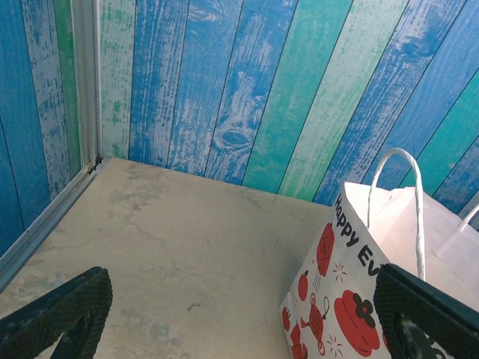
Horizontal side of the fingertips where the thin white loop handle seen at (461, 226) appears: right
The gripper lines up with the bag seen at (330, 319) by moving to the right.
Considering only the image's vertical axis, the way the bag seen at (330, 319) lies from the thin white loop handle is down.
